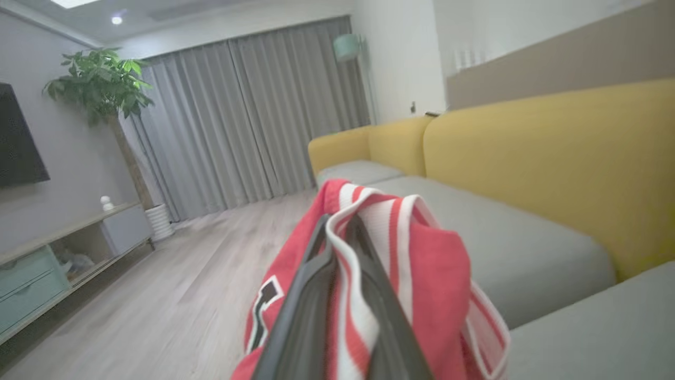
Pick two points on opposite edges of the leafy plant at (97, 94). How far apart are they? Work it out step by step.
Real size ≈ 63.0 cm
Edge pixels: (90, 50), (102, 119)
Size in the image = √((102 − 90)² + (119 − 50)²) = 70 px
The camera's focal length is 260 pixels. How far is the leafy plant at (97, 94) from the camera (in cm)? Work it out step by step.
Depth = focal length × real size / size in the image = 260 × 63.0 / 70 = 234.0 cm
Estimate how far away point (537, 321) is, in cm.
43.7
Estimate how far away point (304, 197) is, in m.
3.201
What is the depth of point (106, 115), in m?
2.519
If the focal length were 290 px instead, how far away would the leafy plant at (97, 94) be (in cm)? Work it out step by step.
Depth = focal length × real size / size in the image = 290 × 63.0 / 70 = 261.0 cm
